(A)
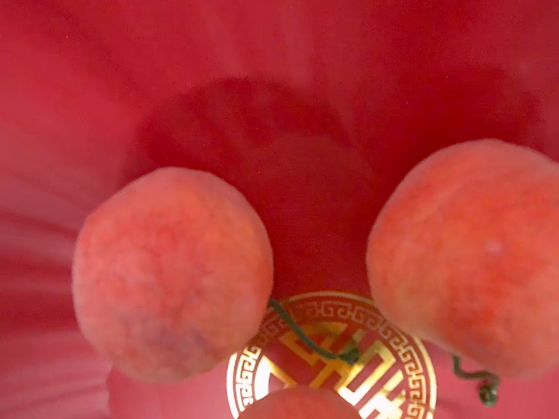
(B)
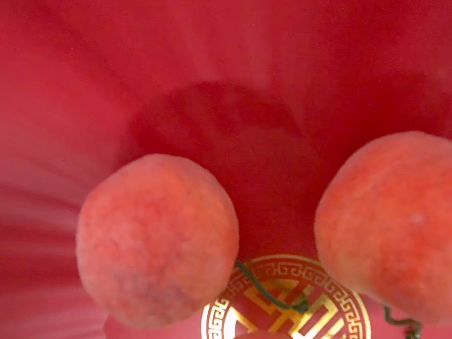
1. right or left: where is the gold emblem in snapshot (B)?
Right.
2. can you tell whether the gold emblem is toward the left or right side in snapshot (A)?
Right.
